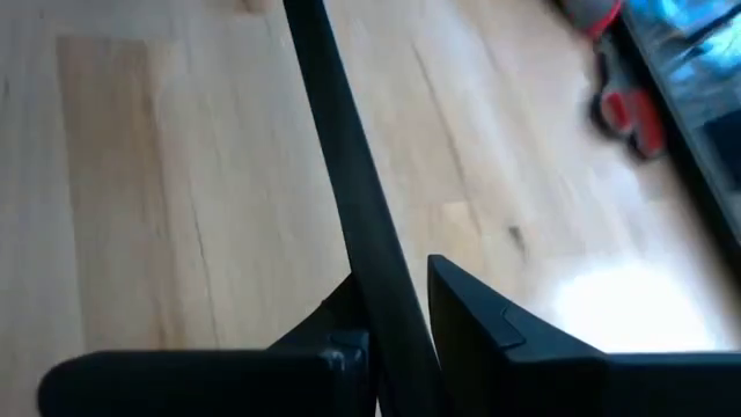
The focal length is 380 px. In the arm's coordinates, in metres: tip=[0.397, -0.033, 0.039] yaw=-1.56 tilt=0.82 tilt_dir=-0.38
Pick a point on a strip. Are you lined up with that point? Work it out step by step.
Strip: pixel (369, 261)
Going straight down, the gripper lands at: (345, 300)
Error right in the image: about -0.023 m (measured in the arm's xy plane; from this camera angle, the point appears right of the landing spot)
Error up in the image: about -0.005 m (measured in the arm's xy plane; from this camera angle, the point appears above the landing spot)
Image right, in the arm's axes = (cos(yaw), sin(yaw)) = (cos(-1.56), sin(-1.56)) = (0.011, -1.000)
Image up, in the arm's axes = (-sin(yaw), cos(yaw)) = (1.000, 0.011)
Move = error right * image right + error up * image up = -0.023 * (0.011, -1.000) + (-0.005) * (1.000, 0.011) = (-0.005, 0.023) m
New position = tip + move = (0.397, -0.033) + (-0.005, 0.023) = (0.392, -0.010) m
Distance to move = sqrt((-0.005)^2 + 0.023^2) = 0.024 m
Lined up (within 0.02 m)? 0.024 >= 0.02, so no
